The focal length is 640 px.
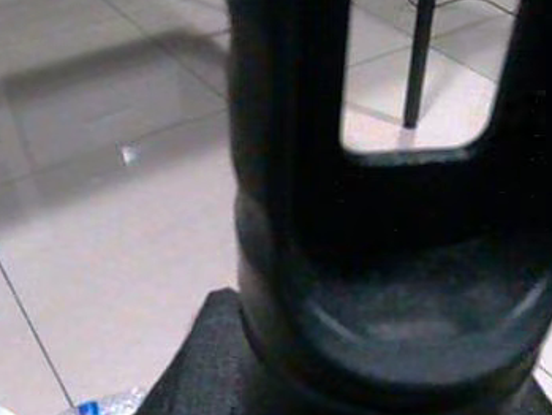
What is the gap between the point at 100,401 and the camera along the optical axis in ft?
2.610

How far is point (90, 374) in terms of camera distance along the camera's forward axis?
0.831 m

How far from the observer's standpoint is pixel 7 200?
110.3cm

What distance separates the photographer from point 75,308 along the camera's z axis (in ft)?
3.017

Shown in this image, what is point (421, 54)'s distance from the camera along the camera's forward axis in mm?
1156

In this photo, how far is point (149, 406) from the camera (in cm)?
6.6

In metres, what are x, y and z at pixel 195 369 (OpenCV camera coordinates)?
(-0.009, 0.018, 0.068)

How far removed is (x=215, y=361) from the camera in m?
0.069

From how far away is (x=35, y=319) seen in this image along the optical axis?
0.904 meters

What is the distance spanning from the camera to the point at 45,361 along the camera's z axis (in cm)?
84.9

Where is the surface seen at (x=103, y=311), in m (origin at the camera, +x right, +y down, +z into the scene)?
(-0.246, 0.149, 0.913)

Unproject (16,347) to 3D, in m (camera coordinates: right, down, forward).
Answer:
(-0.354, 0.191, 0.868)
